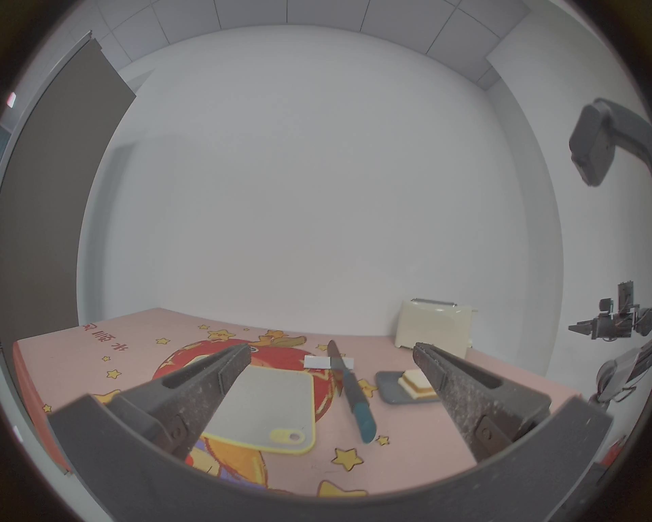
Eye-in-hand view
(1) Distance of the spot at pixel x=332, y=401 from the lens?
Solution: The camera is separated from the spot at pixel x=332, y=401 by 6.2 in.
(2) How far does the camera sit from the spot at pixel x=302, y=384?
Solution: The depth of the spot at pixel x=302, y=384 is 7.1 in.
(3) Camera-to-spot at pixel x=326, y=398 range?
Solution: The distance between the camera and the spot at pixel x=326, y=398 comes out to 6.4 in.
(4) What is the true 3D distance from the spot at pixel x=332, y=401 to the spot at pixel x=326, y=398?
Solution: The distance from the spot at pixel x=332, y=401 to the spot at pixel x=326, y=398 is 0.3 in.
